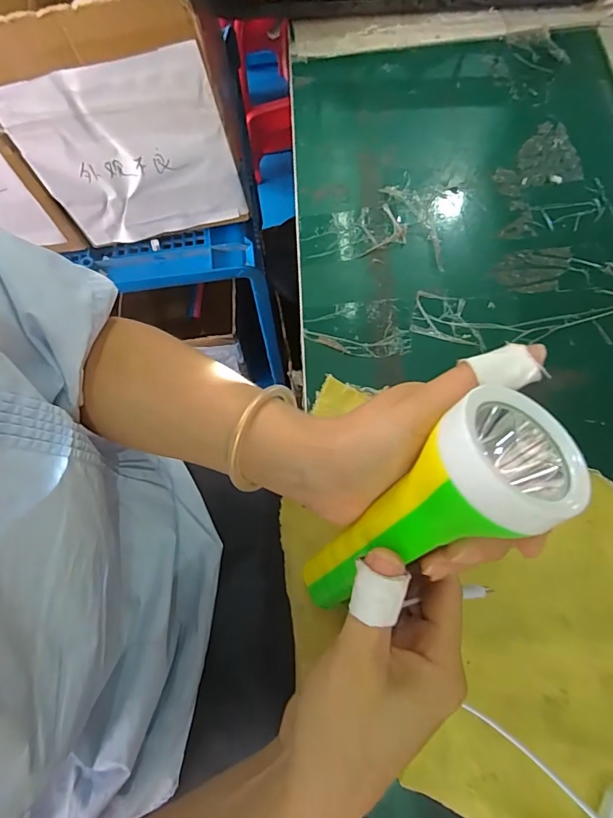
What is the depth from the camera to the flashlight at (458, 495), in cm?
20.6
